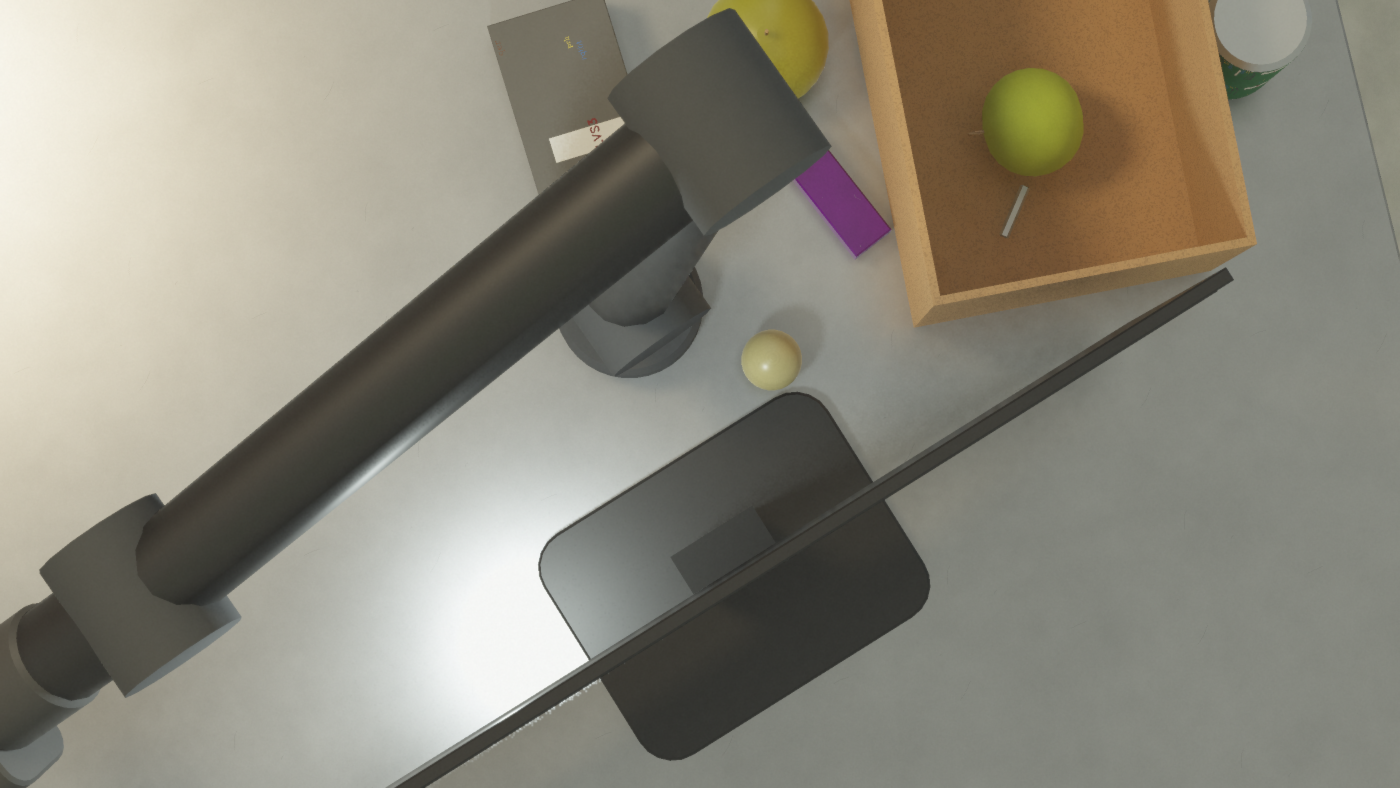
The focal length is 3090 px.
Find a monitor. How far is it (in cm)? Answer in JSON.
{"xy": [774, 614], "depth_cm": 201.7}
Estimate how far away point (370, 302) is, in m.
2.04
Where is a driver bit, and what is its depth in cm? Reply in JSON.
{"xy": [1014, 211], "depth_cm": 203.3}
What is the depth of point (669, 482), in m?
2.02
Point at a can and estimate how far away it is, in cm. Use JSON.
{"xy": [1257, 39], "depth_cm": 192.6}
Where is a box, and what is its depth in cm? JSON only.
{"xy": [560, 82], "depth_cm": 200.3}
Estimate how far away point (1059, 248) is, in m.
2.04
